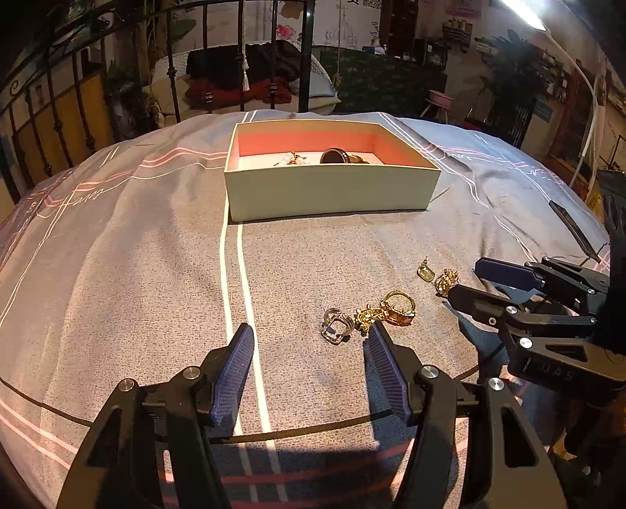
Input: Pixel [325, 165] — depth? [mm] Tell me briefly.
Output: Roughly 176 mm.
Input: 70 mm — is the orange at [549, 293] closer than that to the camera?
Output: There isn't an orange in this view.
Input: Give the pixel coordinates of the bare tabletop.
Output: I'd need a view that shows the bare tabletop, and this one doesn't.
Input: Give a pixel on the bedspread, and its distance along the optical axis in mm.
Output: [155, 274], 145 mm
